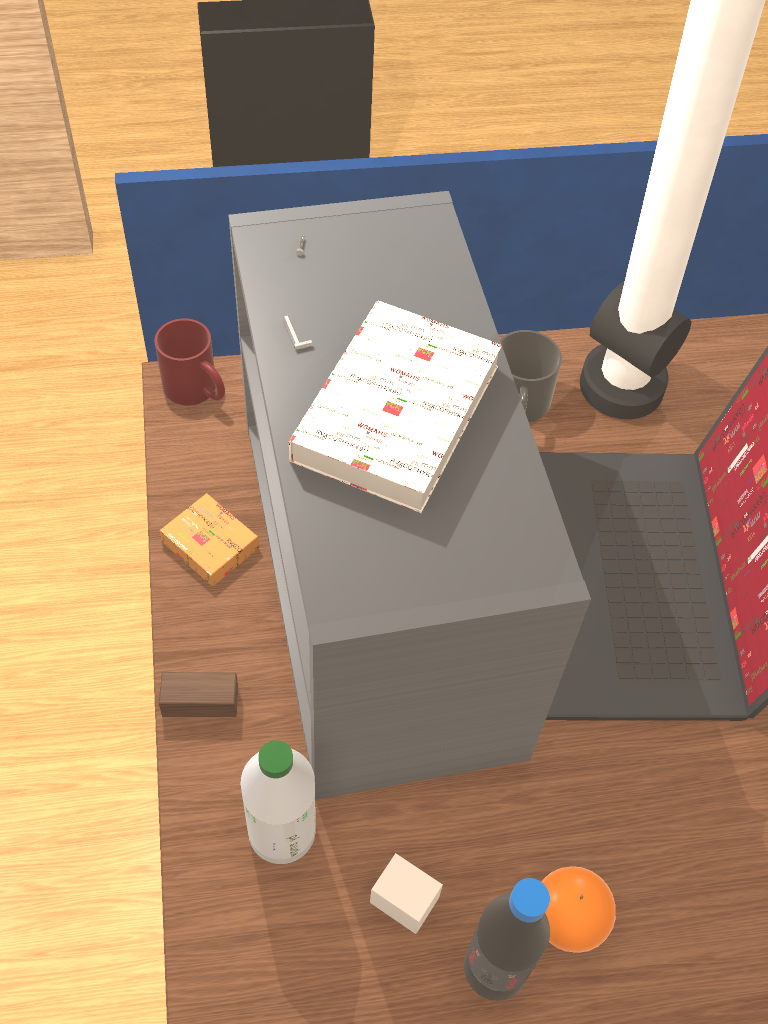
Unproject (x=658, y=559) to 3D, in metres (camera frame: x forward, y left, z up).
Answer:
(1.369, -0.318, -0.055)

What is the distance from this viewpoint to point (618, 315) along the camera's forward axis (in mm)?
1406

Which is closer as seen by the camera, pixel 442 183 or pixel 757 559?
pixel 757 559

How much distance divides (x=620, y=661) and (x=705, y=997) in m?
0.347

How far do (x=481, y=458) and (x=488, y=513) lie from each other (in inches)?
2.28

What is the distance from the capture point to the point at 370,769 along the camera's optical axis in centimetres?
116.6

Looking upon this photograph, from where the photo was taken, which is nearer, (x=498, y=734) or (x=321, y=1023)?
(x=321, y=1023)

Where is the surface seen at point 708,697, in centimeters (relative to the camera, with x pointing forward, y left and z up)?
(127.4, -35.0, -20.0)

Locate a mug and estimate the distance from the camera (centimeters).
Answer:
[533,363], 151.0 centimeters

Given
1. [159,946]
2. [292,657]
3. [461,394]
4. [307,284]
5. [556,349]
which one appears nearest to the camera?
[461,394]

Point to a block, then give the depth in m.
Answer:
(405,893), 1.112 m

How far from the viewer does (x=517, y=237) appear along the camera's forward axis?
167.3 centimetres

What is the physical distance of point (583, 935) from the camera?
108.3 centimetres

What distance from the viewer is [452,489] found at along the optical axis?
1.013 m

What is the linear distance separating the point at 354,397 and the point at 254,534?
36.7cm

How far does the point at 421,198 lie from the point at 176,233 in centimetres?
48.4

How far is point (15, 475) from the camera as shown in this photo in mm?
2494

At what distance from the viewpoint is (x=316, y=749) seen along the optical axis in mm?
1096

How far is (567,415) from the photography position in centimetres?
150.0
